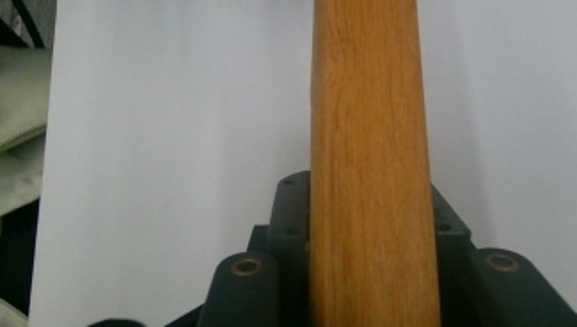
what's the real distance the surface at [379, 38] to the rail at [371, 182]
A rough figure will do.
~32 millimeters.
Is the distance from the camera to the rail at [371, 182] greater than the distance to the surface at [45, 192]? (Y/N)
N.
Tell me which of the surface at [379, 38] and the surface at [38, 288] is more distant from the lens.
The surface at [38, 288].
